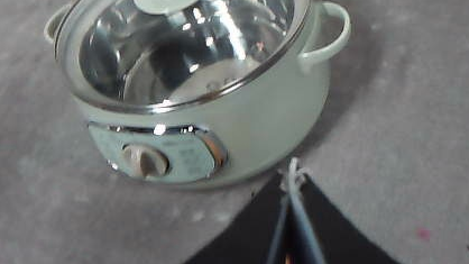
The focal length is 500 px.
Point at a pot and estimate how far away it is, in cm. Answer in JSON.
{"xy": [192, 57], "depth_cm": 56.9}
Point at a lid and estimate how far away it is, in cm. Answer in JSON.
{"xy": [192, 18], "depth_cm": 53.8}
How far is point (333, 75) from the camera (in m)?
0.561
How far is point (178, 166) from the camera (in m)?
0.427
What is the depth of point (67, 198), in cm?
51.0
